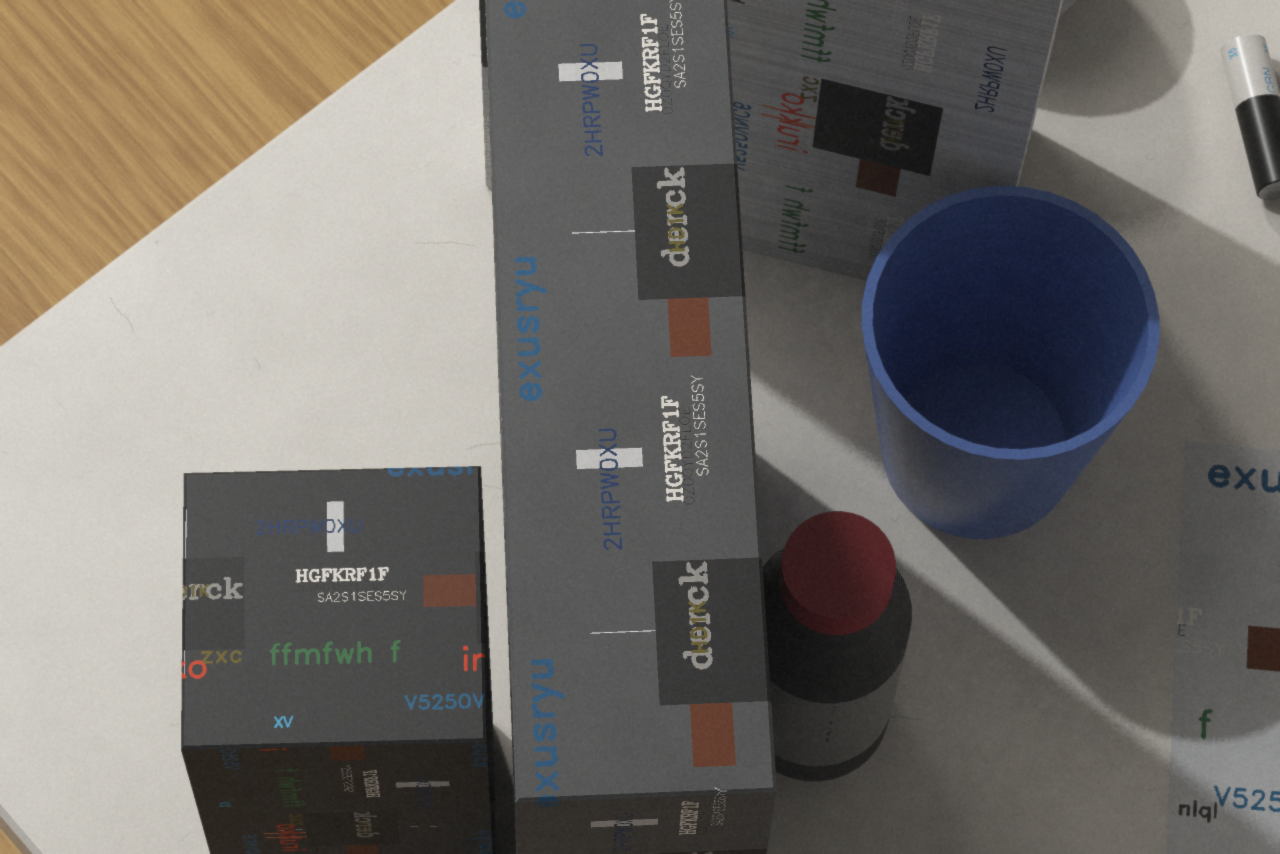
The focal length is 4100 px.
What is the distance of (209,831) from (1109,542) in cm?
31.0

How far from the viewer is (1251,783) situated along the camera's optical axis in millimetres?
1178

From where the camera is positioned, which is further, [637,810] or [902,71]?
[902,71]

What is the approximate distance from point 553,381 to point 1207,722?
0.339 metres

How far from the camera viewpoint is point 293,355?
1.223 m

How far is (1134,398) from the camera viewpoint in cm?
112.0

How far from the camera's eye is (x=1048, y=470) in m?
1.131

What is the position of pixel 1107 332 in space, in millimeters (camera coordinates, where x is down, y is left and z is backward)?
(-27, -133, -1164)

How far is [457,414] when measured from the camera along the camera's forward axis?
3.993 feet

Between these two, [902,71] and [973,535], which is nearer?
[902,71]

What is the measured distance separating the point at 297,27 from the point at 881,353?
0.835 metres

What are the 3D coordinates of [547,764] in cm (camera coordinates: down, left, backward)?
(7.3, 2.0, -88.2)

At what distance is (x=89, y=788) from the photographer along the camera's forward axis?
1172mm

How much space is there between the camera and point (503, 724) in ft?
3.875

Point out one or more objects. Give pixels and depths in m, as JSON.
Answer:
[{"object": "box", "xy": [338, 661], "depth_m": 0.974}, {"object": "battery", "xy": [1256, 108], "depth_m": 1.244}]

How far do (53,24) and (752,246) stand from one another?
0.788 metres

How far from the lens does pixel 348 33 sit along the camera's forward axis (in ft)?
6.383

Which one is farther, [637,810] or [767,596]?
[767,596]
